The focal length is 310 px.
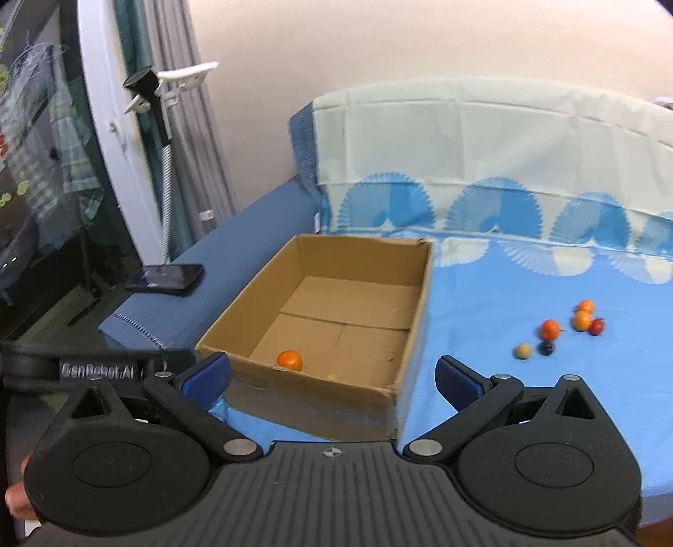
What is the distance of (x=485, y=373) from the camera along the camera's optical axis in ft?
1.436

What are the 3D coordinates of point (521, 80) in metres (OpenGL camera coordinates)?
(0.468, 0.503, -0.562)

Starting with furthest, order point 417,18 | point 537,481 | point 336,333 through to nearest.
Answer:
point 417,18 > point 336,333 > point 537,481

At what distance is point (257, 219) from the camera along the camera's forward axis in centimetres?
71.2

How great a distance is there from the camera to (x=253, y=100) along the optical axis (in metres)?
0.971

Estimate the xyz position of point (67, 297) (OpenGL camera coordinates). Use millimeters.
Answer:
(-1962, -115, -1705)

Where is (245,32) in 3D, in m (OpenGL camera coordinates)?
(-0.311, 0.876, -0.817)

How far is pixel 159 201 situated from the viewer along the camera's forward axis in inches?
38.26

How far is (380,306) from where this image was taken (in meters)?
0.579

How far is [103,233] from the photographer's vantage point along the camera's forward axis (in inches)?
50.46

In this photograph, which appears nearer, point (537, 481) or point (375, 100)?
point (537, 481)

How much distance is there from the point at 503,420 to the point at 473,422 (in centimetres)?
1.5

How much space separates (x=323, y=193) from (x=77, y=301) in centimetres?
211.8

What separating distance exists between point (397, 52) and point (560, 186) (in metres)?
0.588

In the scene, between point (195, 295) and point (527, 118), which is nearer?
point (195, 295)

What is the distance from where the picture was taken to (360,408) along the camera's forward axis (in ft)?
1.094

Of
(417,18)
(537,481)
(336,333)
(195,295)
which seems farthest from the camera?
(417,18)

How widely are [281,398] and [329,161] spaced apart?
0.653 m

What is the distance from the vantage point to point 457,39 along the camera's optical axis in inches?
25.33

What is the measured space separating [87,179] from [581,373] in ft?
5.972

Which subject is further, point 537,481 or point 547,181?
point 547,181

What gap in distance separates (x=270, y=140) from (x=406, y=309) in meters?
0.827

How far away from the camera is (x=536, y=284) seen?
57.5 centimetres
